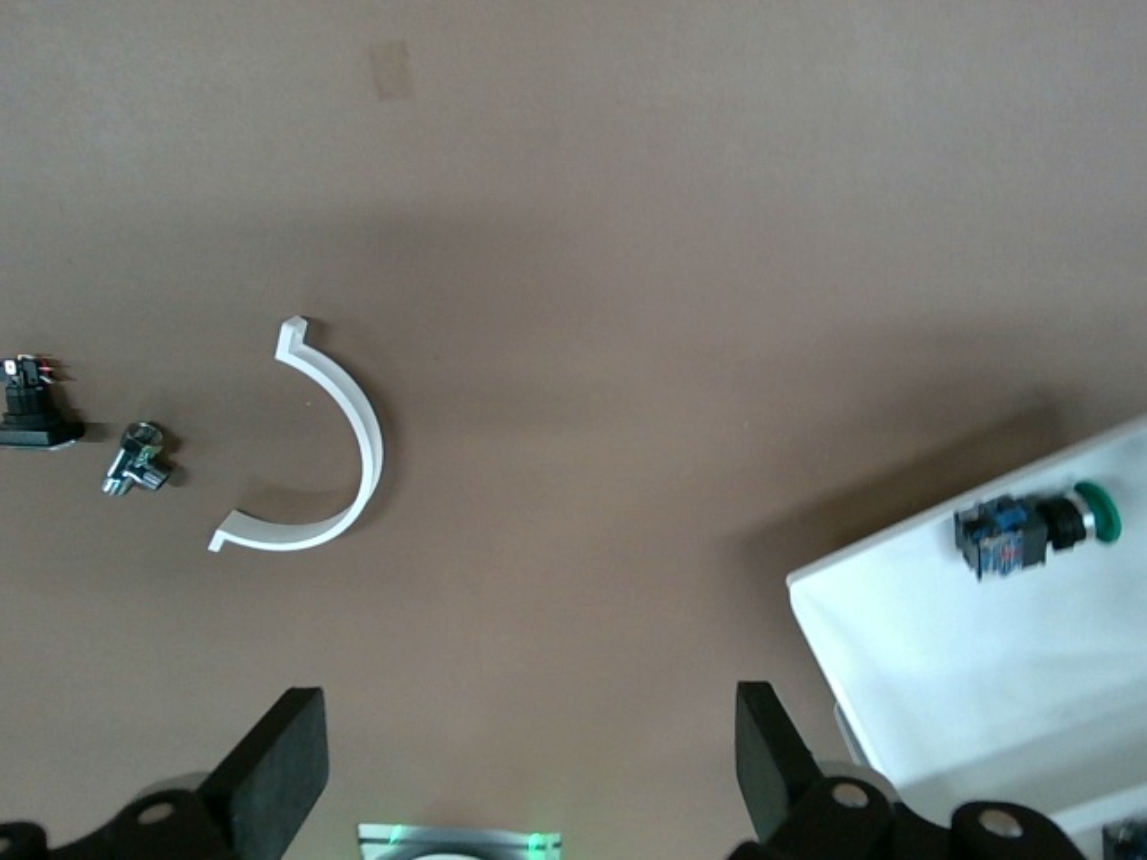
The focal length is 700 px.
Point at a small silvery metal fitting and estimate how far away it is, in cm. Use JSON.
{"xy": [135, 455], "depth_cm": 49.3}
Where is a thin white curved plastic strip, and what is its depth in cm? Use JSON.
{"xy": [371, 447], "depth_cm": 47.9}
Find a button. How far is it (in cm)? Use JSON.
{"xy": [1026, 529], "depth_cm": 42.2}
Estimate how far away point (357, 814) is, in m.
0.652
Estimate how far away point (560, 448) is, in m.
0.495
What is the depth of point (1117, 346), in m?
0.450
